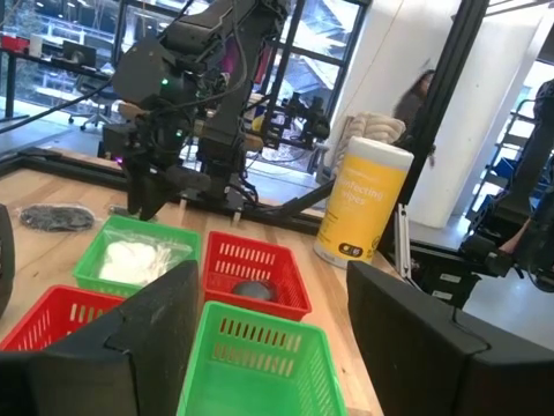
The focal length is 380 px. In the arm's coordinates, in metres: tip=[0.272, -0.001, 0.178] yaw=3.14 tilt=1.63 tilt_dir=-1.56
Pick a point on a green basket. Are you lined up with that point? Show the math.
Green basket: pixel (261, 373)
Going straight down, the gripper lands: below the image
Gap right in the image ≈ 0.054 m
Gap up in the image ≈ 0.192 m
Image right, in the arm's axes = (cos(yaw), sin(yaw)) = (cos(3.14), sin(3.14)) = (-1.000, 0.002)
Image up, in the arm's axes = (-sin(yaw), cos(yaw)) = (-0.002, -1.000)
Move = gap right × image right + gap up × image up = 0.054 × (-1.000, 0.002) + 0.192 × (-0.002, -1.000) = (-0.054, -0.192) m
Target = tip + move = (0.272, -0.001) + (-0.054, -0.192) = (0.218, -0.193) m
Length of the move = √((-0.054)² + (-0.192)²) = 0.199 m
Lined up (within 0.02 m)? 0.199 ≥ 0.02, so no
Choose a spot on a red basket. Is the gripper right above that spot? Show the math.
Red basket: pixel (69, 306)
Going straight down, the gripper lands: below the image
Gap right in the image ≈ -0.122 m
Gap up in the image ≈ 0.171 m
Image right, in the arm's axes = (cos(yaw), sin(yaw)) = (cos(3.14), sin(3.14)) = (-1.000, 0.002)
Image up, in the arm's axes = (-sin(yaw), cos(yaw)) = (-0.002, -1.000)
Move = gap right × image right + gap up × image up = -0.122 × (-1.000, 0.002) + 0.171 × (-0.002, -1.000) = (0.122, -0.171) m
Target = tip + move = (0.272, -0.001) + (0.122, -0.171) = (0.394, -0.172) m
Length of the move = √(0.122² + (-0.171)²) = 0.210 m
Lined up (within 0.02 m)? 0.210 ≥ 0.02, so no
